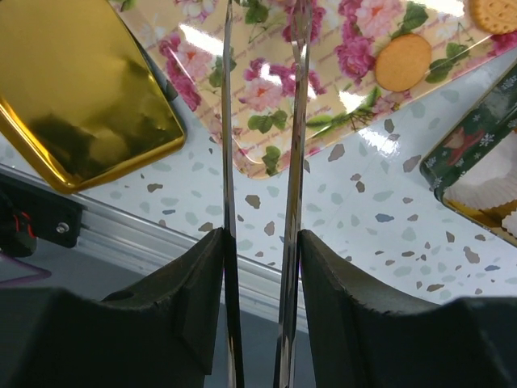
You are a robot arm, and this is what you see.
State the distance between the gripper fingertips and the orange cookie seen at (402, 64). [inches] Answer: 7.5 in
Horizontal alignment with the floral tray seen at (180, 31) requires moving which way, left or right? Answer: left
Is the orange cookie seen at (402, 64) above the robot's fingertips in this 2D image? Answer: yes
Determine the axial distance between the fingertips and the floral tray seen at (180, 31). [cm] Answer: 18.6 cm
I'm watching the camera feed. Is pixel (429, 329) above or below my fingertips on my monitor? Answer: below
